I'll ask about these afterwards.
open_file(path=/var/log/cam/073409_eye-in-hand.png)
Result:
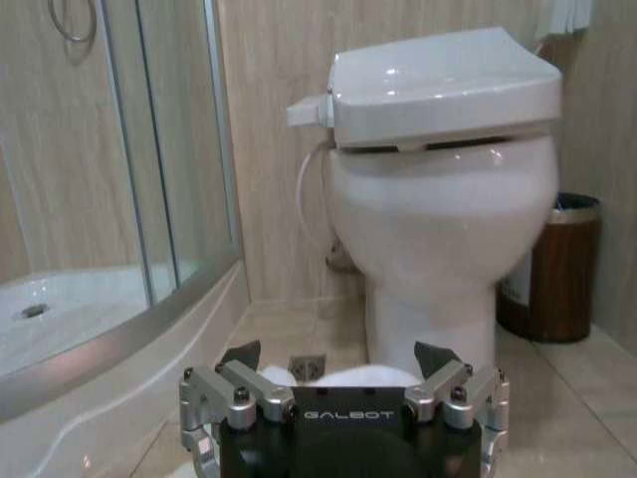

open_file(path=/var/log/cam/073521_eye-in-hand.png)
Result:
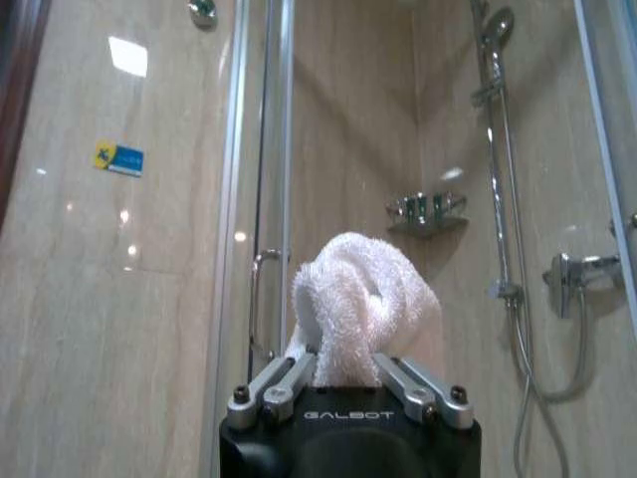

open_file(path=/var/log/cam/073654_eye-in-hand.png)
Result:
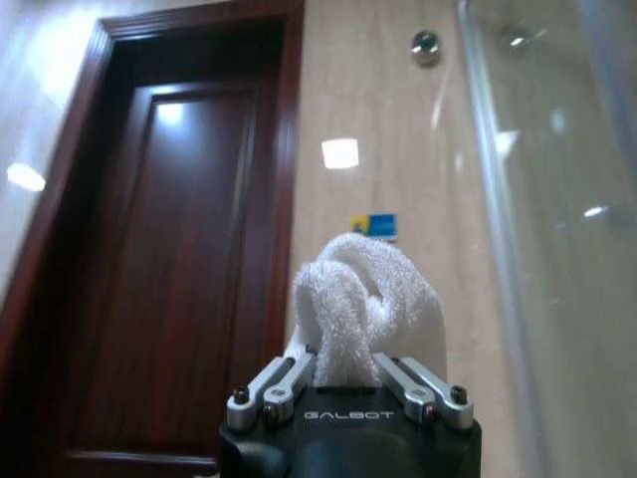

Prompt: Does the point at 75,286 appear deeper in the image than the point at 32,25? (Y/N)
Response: N

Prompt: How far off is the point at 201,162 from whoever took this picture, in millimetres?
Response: 1122

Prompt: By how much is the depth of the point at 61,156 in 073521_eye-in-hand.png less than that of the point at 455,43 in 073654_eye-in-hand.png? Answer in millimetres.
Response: 147

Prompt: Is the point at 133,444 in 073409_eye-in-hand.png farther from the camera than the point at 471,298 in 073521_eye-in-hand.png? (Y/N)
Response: N

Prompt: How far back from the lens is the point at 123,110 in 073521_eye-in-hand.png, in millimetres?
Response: 1030

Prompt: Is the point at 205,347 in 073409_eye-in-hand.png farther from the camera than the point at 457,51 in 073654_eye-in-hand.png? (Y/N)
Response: N

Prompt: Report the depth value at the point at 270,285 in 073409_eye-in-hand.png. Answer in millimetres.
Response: 1239

